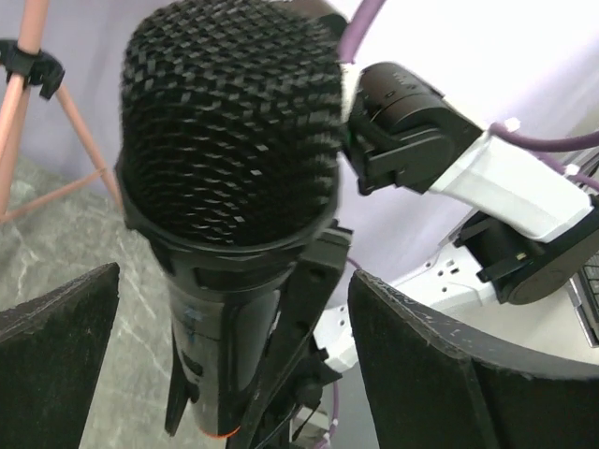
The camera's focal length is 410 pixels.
What's the lateral misalignment of the tripod stand at (33, 67) relative to the jaws? Round it. Use a full sentence.
Answer: The side offset from the fingertips to the tripod stand at (33, 67) works out to 8 inches to the left.
Quick check: fingertips to the tripod stand at (33, 67), along the approach axis, how far? Round it. Use a full sentence.
Answer: Along where the gripper points, the separation between its tips and the tripod stand at (33, 67) is 11 inches.
Depth of the microphone from the viewer? Round it. Use a full sentence.
Answer: The microphone sits 3 inches from the camera.
